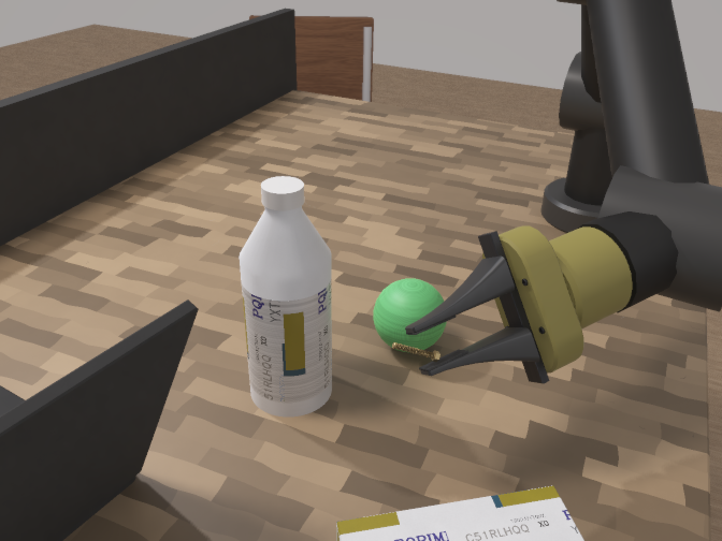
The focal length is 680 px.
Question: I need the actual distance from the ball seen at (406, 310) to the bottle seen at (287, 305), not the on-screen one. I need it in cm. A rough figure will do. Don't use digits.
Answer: Thirteen centimetres.

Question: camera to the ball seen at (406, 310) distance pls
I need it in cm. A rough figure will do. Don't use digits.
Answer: Fifty-eight centimetres.

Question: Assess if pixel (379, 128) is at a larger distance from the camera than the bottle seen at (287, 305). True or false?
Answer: True.

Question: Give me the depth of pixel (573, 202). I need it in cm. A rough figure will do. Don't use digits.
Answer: Eighty-three centimetres.

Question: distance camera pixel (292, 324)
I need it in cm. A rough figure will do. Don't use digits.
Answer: Fifty centimetres.

